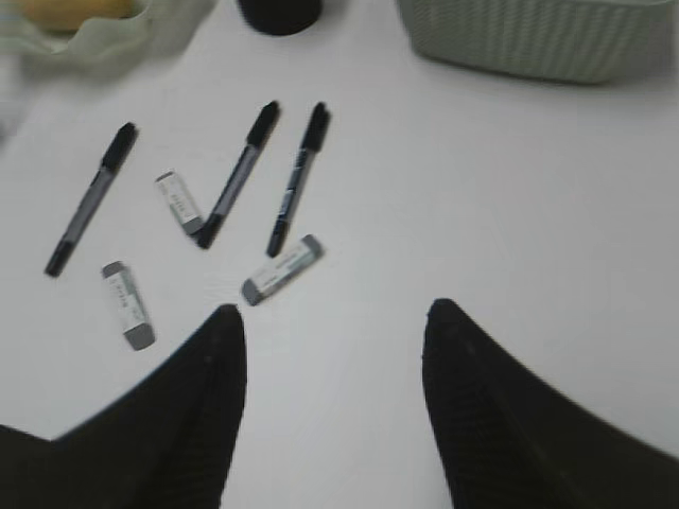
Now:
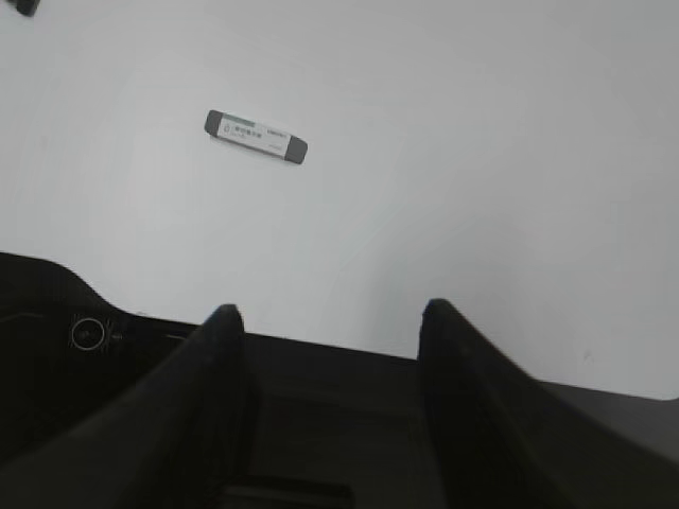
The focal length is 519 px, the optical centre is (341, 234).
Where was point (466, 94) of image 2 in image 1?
[629, 328]
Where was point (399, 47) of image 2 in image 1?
[547, 276]
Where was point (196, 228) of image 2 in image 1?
[328, 465]
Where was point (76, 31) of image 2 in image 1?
[240, 262]
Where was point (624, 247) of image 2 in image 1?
out of view
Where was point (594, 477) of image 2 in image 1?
on the gripper
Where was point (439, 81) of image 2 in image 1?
[596, 312]
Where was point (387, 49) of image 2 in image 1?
[534, 278]
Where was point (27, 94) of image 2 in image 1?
[189, 318]
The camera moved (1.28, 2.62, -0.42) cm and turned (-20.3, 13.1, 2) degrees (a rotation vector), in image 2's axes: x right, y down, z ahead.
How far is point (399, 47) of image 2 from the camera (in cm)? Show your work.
In image 1: (547, 276)
Lens distortion: small
Without the rotation = (547, 276) rotated by (20.3, -13.1, -2) degrees = (421, 86)
Disparity in y = 86 - 47 = 39 px
Pixels from centre = 86 - 234 = -148 px
Depth = (focal length × move down - pixels from centre × move ahead) / disparity = (519 × 2.62 - (-148) × (-0.42)) / 39 = (1359.78 - 62.16) / 39 = 1297.62 / 39 = 33.3 cm
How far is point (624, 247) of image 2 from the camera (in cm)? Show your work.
In image 1: out of view, so can't triangulate
Depth ≈ 35.0 cm
